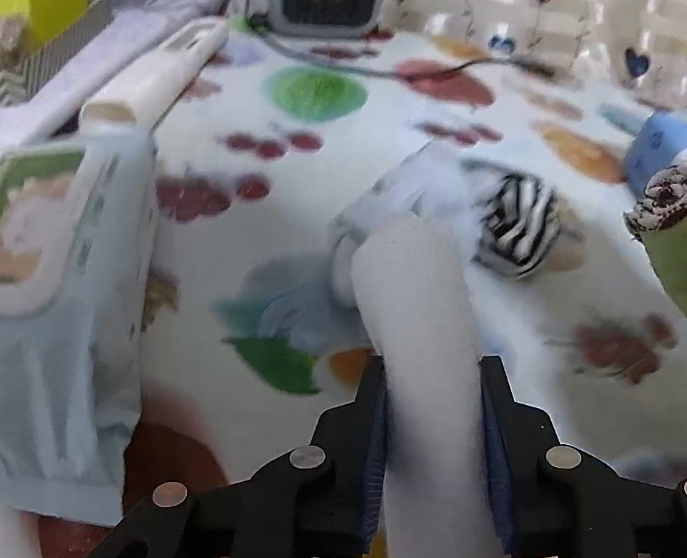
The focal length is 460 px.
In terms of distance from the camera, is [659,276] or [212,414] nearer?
[659,276]

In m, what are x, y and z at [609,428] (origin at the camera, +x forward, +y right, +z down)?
(0.166, 0.112, 0.067)

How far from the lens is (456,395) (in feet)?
0.322

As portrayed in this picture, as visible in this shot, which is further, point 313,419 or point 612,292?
point 612,292

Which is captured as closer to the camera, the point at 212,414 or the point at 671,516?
the point at 671,516

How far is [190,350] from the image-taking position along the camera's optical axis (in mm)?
182

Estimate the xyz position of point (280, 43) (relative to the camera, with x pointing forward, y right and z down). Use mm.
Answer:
(406, -71, -229)

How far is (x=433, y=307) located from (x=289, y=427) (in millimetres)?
84

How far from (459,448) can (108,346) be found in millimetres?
104

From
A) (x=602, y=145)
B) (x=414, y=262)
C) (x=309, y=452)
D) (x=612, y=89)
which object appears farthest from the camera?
(x=612, y=89)

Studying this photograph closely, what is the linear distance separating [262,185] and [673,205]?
20.7 centimetres

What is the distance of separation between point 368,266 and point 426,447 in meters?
0.054

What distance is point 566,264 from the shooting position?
0.231 m

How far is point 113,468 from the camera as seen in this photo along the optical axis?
11.8 centimetres

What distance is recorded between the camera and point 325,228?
235 millimetres

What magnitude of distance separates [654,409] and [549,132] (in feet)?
0.821

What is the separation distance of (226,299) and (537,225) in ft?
0.501

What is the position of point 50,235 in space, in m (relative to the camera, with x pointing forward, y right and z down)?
(0.131, -0.100, -0.013)

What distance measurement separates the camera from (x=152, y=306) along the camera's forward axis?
19.4 cm

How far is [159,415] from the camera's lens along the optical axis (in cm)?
16.2

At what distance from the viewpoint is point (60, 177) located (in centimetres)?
15.2

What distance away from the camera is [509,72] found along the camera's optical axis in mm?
421

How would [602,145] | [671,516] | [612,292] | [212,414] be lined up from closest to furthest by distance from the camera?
[671,516], [212,414], [612,292], [602,145]
